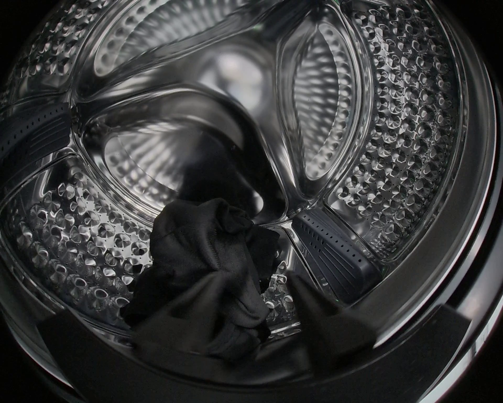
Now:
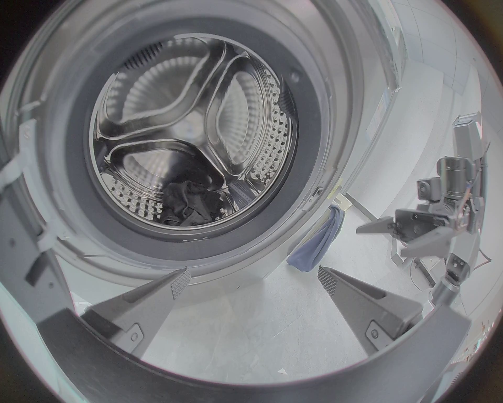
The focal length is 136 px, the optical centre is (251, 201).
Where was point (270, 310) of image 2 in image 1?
out of view
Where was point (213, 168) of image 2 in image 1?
[271, 176]
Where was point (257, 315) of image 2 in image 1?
out of view
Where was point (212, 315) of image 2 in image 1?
out of view
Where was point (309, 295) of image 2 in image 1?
out of view
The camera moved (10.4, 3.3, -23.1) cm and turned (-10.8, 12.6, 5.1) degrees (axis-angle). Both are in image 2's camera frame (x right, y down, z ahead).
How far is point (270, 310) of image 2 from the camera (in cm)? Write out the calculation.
In image 1: out of view, so can't triangulate
Depth by eye ≈ 44.1 cm
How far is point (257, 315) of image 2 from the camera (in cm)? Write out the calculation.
In image 1: out of view, so can't triangulate
Depth by eye ≈ 41.3 cm
